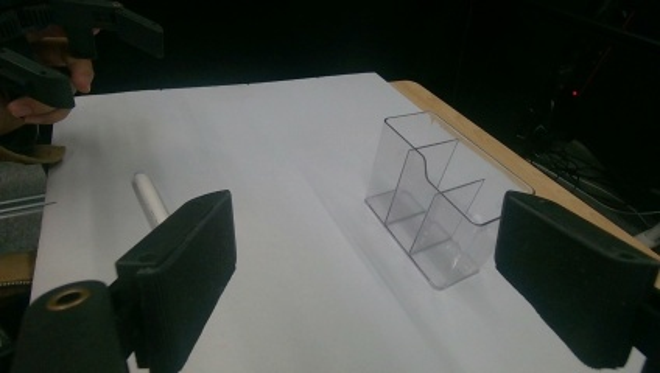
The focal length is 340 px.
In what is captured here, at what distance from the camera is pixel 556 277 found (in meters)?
0.075

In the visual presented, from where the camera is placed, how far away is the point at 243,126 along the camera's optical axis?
17.92 inches

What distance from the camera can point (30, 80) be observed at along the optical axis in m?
0.201

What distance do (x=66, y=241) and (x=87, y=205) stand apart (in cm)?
4.3

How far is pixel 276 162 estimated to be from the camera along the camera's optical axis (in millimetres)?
407

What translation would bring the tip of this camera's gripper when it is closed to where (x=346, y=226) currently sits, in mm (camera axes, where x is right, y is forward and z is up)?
(8, 232, -34)

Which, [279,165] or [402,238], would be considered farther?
[279,165]

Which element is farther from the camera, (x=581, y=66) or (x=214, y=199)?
(x=581, y=66)

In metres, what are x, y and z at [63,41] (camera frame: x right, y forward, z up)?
(-0.223, 0.281, 0.122)

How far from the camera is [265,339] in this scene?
246 millimetres

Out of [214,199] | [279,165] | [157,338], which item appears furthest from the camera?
[279,165]

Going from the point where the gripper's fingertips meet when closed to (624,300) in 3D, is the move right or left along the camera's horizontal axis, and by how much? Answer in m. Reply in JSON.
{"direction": "right", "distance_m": 0.045}

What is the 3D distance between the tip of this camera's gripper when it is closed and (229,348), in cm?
18.3

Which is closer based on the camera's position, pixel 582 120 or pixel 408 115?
pixel 408 115

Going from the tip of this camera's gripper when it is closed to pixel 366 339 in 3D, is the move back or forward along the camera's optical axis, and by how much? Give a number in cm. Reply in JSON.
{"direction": "forward", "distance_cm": 14.5}

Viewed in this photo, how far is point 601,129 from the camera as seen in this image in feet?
5.884

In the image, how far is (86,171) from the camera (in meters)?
0.348

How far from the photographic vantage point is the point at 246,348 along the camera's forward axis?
0.239 meters

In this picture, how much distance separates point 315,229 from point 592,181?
207.6cm

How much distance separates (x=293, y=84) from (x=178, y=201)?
31.6 cm

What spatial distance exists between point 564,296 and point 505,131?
1.909 metres

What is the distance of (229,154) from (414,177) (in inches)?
8.91

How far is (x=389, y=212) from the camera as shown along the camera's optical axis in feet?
1.101

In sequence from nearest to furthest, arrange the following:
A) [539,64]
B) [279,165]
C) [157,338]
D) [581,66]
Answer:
1. [157,338]
2. [279,165]
3. [539,64]
4. [581,66]

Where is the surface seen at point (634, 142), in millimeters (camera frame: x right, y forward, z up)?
(1510, 1664, 218)

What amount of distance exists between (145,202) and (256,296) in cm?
14.2

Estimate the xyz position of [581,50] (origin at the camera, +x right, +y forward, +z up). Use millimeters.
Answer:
(1305, 1739, 704)
